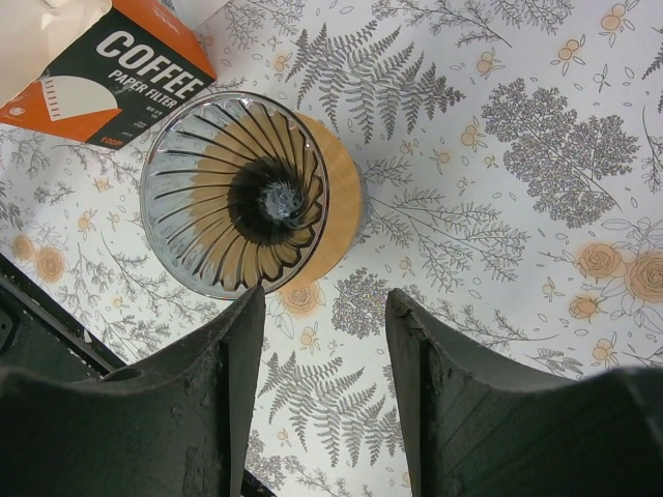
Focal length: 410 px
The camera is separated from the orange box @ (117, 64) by thirty-one centimetres.
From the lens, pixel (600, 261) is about thirty-two centimetres away.
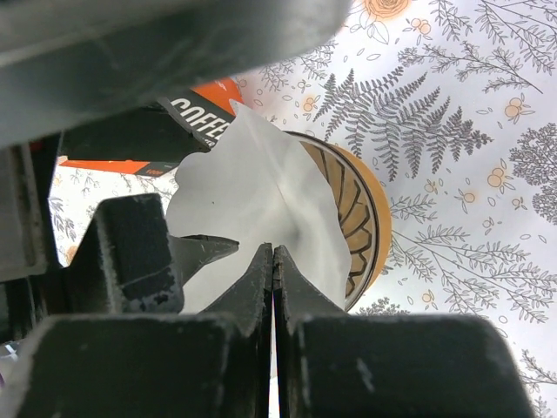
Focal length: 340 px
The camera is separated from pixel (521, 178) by twenty-eight centimetres.
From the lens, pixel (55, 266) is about nine centimetres away.
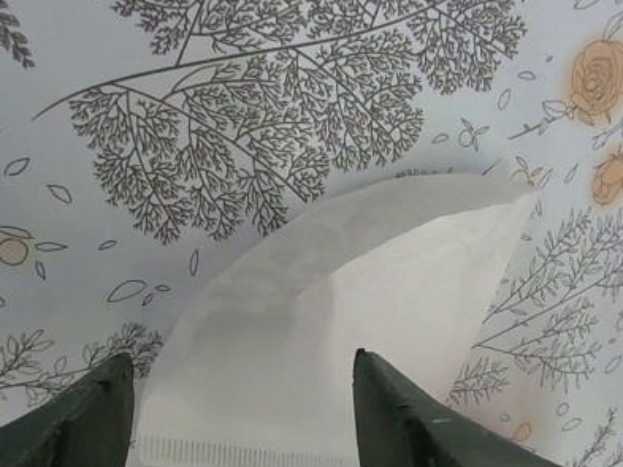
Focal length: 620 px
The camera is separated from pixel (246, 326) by seventeen centimetres.
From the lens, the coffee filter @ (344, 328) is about eighteen centimetres away.
